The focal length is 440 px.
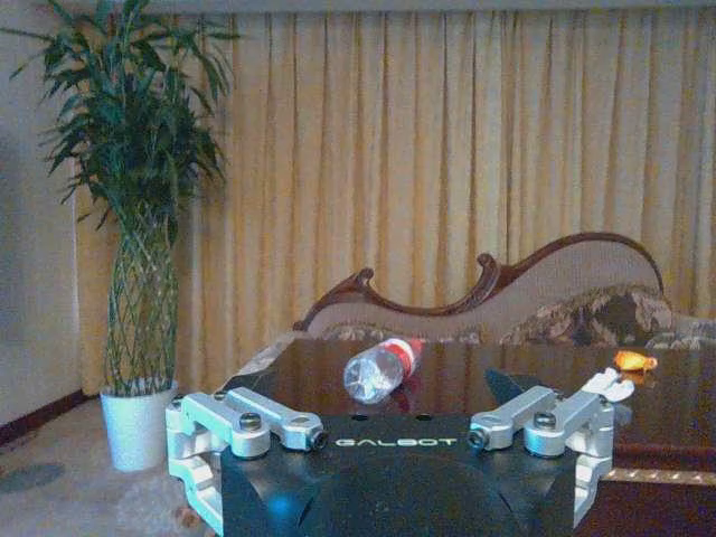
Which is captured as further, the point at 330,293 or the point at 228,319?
the point at 228,319

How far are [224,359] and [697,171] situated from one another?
2.978 m

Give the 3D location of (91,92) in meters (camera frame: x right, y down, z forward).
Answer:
(-1.168, -0.788, 1.895)

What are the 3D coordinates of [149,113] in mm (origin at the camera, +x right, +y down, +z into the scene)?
(-909, -691, 1886)

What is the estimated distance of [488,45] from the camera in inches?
97.66

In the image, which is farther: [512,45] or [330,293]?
[512,45]

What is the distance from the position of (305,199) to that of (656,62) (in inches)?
84.72

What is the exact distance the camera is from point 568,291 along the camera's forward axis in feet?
6.410

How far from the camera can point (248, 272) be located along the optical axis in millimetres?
2663

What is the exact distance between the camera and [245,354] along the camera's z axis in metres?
2.670

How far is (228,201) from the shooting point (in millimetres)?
2642

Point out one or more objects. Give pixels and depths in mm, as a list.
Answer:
- bottle (379, 368): 560 mm

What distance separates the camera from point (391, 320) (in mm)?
2017

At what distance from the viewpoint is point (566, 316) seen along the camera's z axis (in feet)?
5.875

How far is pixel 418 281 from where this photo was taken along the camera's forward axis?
2611 mm

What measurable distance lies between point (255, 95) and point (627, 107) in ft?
7.063

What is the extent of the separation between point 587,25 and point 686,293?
1656 mm
